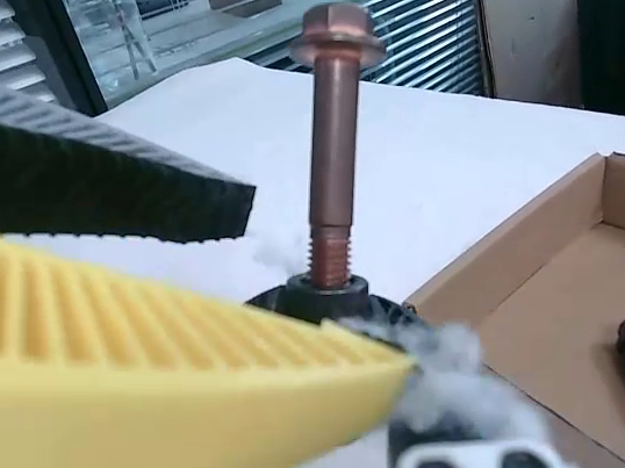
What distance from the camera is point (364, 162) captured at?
430 mm

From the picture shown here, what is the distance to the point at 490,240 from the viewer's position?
243 mm

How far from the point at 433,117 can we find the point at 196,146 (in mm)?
229

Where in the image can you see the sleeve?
(325, 294)

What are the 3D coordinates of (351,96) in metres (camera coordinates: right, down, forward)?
(0.009, -0.031, 0.117)

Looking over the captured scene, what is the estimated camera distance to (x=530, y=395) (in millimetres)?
217

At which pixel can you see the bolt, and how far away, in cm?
[333,132], 11.5 cm

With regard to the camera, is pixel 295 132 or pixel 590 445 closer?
pixel 590 445

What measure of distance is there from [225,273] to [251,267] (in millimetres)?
16

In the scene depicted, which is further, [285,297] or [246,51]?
[246,51]

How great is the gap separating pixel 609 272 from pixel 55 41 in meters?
0.625

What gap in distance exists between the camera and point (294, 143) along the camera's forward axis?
0.486m

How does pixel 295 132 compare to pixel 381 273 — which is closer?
pixel 381 273

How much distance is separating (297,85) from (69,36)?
272 millimetres

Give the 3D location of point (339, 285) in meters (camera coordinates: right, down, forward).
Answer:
(0.006, 0.012, 0.118)

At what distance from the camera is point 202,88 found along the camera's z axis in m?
0.673

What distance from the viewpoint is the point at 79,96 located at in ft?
2.126

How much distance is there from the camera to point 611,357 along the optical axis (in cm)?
22.6

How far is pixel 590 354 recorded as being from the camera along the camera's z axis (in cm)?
22.9
